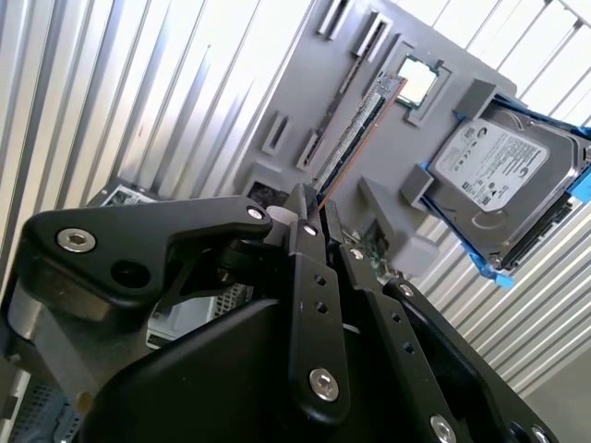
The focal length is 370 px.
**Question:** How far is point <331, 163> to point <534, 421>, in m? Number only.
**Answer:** 0.102

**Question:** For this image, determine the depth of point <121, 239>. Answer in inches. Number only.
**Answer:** 2.9

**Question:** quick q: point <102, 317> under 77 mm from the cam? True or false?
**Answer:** true

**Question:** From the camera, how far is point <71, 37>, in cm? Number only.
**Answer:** 30.8

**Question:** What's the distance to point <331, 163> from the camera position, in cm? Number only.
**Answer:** 14.6

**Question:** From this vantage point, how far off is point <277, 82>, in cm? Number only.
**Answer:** 33.1

